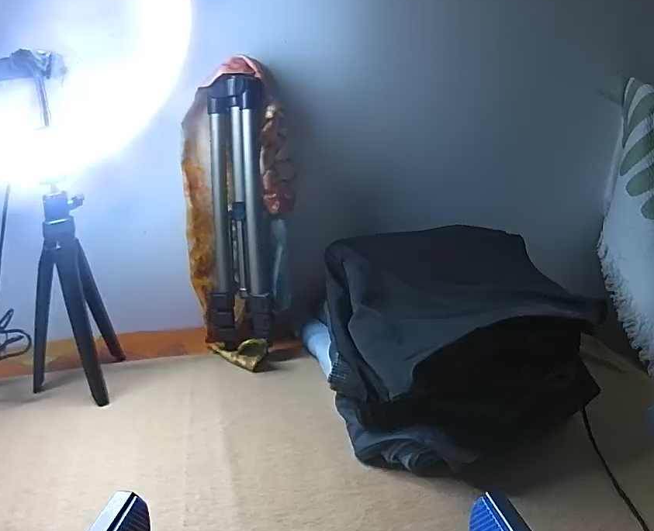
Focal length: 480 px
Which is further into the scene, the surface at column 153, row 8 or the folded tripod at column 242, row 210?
The folded tripod at column 242, row 210.
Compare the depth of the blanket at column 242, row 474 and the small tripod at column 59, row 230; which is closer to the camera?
The blanket.
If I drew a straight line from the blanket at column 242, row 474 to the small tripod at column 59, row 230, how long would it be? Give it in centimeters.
26.5 cm.
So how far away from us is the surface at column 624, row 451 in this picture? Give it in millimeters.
371 mm.
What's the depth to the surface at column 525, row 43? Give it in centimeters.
52.9 cm.
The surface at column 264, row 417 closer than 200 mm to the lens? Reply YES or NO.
NO.
